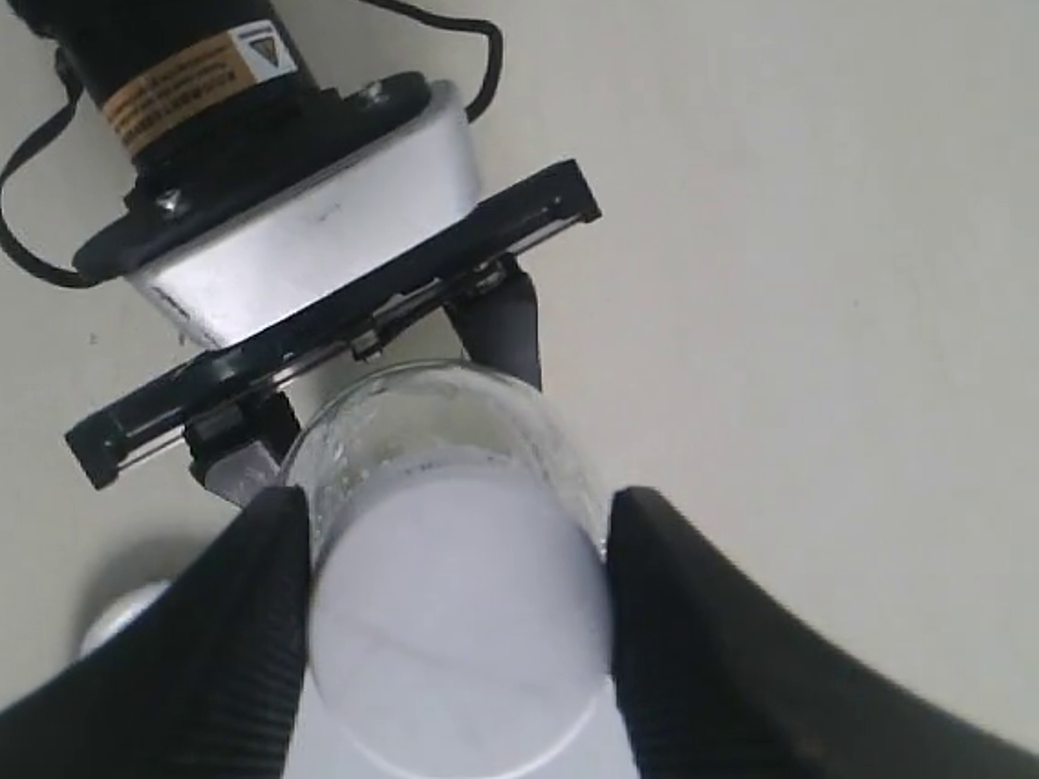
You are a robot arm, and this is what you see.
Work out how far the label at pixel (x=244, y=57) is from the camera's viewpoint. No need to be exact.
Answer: Maybe 9 inches.
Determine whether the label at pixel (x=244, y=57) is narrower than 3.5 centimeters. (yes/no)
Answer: yes
